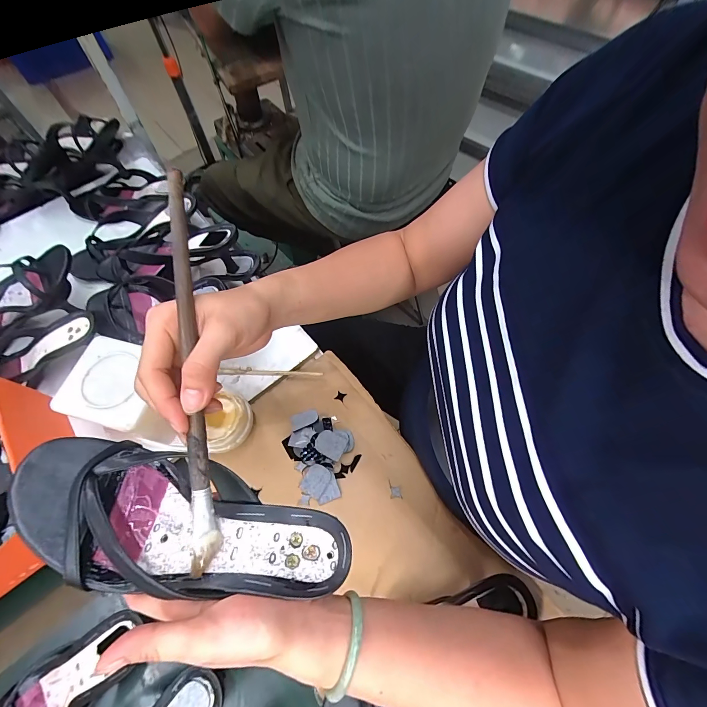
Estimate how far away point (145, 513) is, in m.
0.220
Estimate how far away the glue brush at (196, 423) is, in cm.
22.4
